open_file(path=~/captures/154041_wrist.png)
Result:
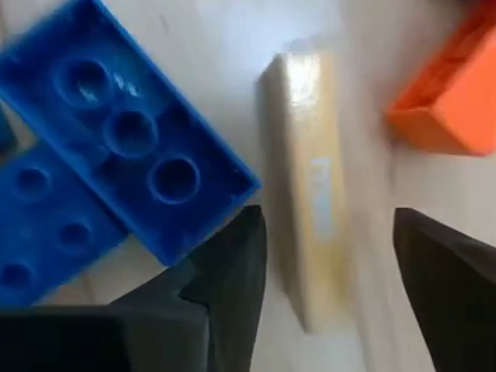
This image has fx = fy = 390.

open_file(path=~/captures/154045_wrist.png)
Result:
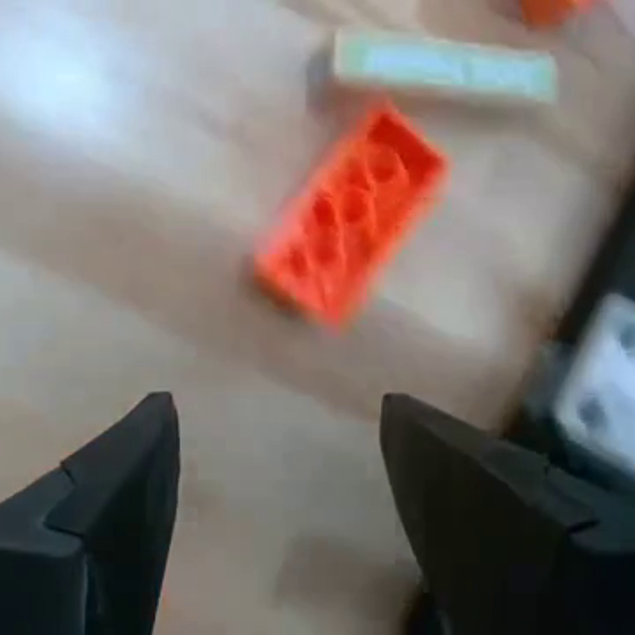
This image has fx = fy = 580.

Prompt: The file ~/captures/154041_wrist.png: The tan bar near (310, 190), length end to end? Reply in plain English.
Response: The overall length of the tan bar near (310, 190) works out to 0.077m.

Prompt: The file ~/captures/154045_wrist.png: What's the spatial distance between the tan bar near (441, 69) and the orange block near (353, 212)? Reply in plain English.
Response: The Euclidean distance from the tan bar near (441, 69) to the orange block near (353, 212) measures 0.057m.

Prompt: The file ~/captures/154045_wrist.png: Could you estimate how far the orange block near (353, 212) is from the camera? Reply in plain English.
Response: From the look of it, the orange block near (353, 212) is 0.184m from the camera.

